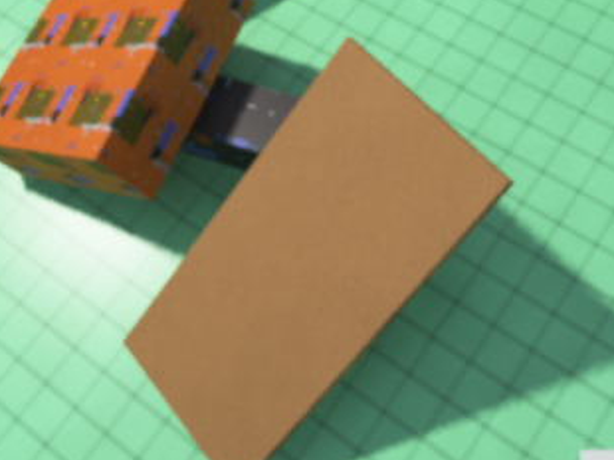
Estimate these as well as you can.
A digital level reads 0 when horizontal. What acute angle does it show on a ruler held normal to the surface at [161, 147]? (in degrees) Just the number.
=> 21
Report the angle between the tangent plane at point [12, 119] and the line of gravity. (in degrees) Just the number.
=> 69
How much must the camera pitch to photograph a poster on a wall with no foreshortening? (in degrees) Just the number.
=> 67
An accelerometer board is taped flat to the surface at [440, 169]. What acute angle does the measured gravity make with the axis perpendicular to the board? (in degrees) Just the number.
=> 28
